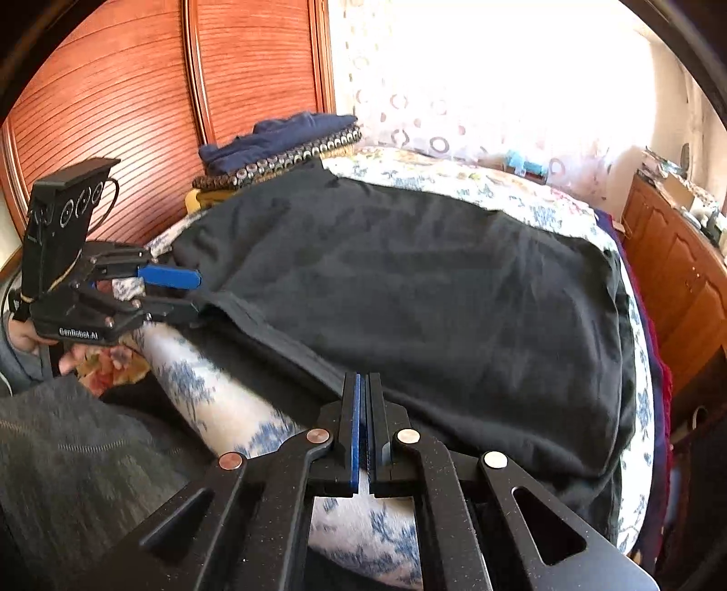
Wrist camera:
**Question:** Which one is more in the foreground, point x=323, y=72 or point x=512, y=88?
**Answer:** point x=323, y=72

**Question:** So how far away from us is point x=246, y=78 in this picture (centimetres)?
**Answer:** 72.8 cm

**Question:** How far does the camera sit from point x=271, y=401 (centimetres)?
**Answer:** 15.5 cm

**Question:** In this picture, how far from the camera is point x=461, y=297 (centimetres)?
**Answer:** 19.8 cm

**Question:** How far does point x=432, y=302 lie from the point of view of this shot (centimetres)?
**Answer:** 19.8 cm

